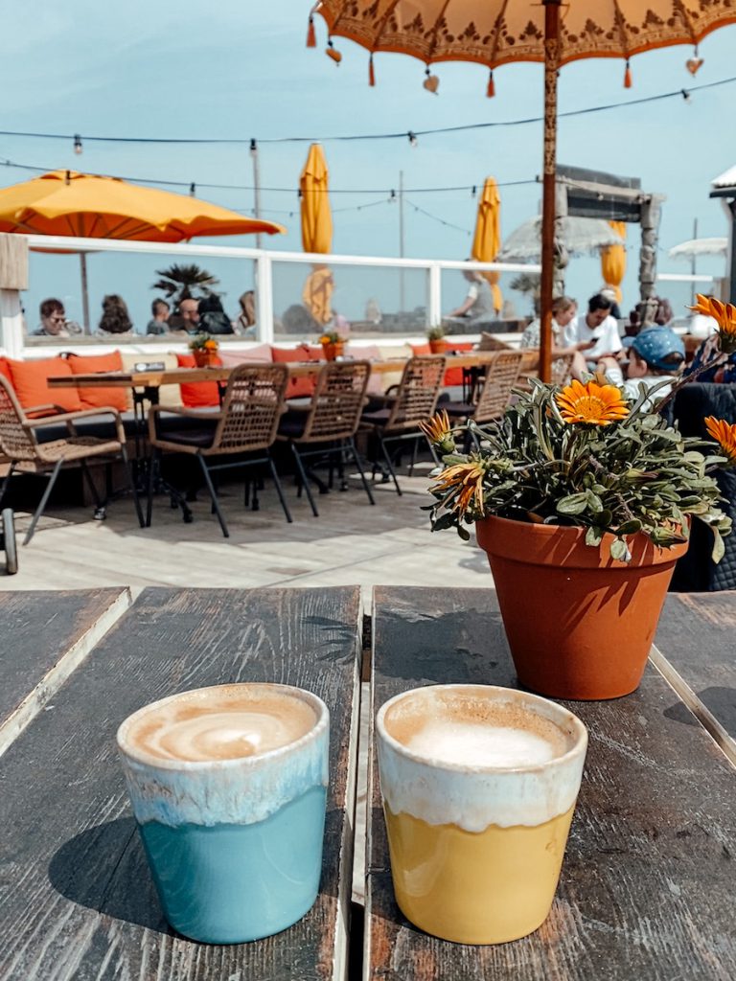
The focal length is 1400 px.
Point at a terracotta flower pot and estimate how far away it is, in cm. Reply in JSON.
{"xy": [576, 605], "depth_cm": 98.7}
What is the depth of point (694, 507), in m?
0.988
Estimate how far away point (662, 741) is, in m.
0.946
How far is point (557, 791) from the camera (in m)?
0.804
